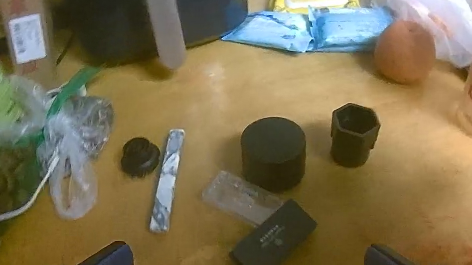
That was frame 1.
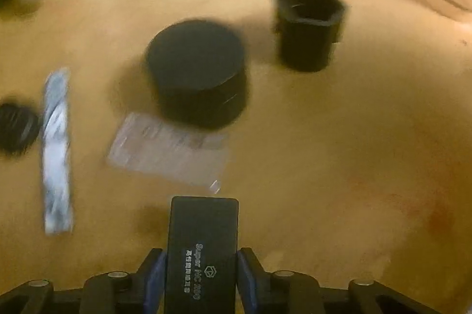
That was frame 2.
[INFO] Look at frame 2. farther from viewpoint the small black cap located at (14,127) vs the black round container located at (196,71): small black cap
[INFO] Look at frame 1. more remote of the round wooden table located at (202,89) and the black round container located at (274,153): round wooden table
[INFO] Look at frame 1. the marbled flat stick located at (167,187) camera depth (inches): 13
